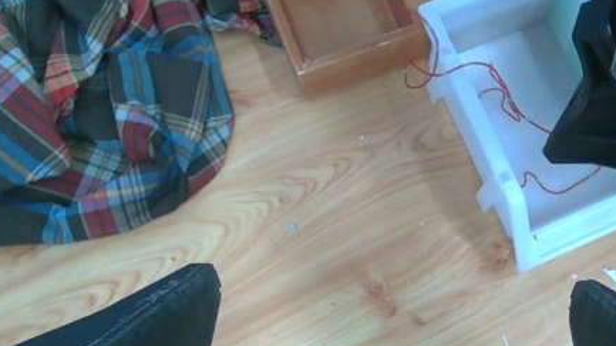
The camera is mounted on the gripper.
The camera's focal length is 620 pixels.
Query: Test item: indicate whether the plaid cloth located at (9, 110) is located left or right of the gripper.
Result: Left.
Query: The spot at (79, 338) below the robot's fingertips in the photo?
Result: Yes.
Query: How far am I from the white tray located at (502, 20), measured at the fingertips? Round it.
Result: 0.34 meters.
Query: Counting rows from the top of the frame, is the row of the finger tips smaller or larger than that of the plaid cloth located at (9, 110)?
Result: Larger.
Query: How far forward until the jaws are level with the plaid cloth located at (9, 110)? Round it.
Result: 0.21 meters.
